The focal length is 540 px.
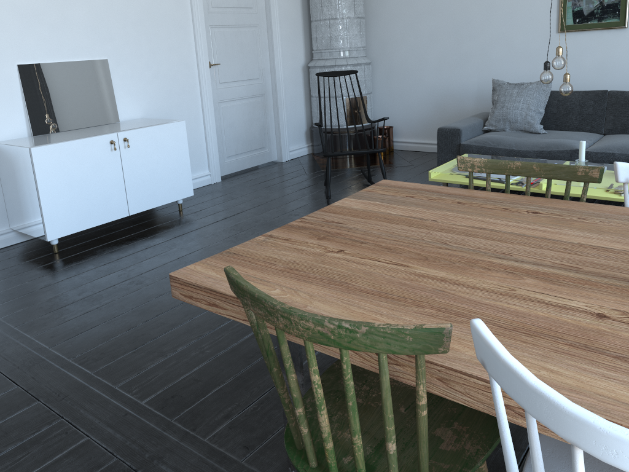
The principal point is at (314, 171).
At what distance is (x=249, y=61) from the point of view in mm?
5600

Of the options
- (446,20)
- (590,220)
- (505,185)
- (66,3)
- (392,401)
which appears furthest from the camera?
(446,20)

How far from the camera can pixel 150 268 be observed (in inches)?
127

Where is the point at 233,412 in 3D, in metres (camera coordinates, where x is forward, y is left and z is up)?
(1.91, 0.29, -0.85)

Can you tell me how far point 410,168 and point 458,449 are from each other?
173 inches

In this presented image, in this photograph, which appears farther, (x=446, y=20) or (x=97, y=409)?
(x=446, y=20)

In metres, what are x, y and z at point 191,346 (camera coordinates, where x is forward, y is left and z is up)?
(2.35, 0.54, -0.76)

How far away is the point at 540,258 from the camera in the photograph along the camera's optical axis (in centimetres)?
128

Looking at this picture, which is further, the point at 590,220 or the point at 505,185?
the point at 505,185

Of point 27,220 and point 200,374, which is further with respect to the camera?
point 27,220

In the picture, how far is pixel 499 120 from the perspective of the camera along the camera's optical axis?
4.80 meters

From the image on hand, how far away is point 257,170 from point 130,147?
195cm

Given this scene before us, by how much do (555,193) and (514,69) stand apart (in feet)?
8.58

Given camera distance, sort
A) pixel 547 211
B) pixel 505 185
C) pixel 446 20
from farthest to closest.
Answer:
1. pixel 446 20
2. pixel 505 185
3. pixel 547 211

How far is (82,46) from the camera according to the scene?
4127mm

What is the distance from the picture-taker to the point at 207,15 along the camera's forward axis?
5116 mm

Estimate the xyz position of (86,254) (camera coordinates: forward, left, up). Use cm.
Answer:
(355, 149, -55)

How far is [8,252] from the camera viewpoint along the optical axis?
12.1 ft

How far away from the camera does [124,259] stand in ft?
11.3

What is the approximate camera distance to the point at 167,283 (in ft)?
9.90

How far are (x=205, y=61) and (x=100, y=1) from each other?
1.10 metres

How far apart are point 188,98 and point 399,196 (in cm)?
352

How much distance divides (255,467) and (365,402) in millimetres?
637
